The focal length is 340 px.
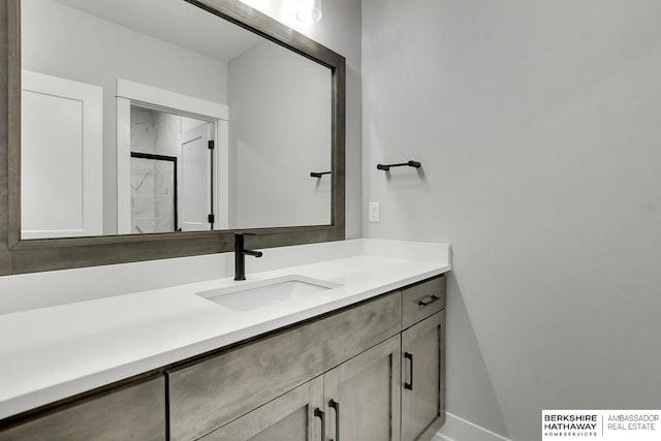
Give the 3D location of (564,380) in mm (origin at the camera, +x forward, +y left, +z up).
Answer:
(1330, -922, -631)

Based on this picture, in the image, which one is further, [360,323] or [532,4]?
[532,4]

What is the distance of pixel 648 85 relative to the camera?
45.3 inches

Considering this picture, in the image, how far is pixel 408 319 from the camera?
53.4 inches

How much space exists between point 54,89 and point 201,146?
45 centimetres

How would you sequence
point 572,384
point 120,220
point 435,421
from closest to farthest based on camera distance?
point 120,220 < point 572,384 < point 435,421

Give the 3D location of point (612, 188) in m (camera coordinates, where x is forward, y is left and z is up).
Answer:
(1.22, -1.02, 0.12)

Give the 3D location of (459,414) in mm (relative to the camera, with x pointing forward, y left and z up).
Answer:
(1602, -610, -921)

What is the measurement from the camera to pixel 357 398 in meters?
1.12

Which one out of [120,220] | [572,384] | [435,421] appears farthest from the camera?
[435,421]

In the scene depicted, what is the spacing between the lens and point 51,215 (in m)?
0.95

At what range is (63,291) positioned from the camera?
0.96 m

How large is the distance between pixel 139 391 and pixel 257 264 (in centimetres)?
83

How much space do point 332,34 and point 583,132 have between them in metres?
1.26

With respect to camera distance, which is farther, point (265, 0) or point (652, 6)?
point (265, 0)

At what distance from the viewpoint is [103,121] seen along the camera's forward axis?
104 centimetres

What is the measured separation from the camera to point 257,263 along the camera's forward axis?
1.44 meters

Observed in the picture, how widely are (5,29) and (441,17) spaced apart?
1656 mm

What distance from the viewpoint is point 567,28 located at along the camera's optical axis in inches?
51.1

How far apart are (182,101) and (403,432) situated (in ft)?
4.98

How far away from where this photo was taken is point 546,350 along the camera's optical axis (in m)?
1.37

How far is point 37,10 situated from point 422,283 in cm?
156

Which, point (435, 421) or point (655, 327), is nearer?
point (655, 327)
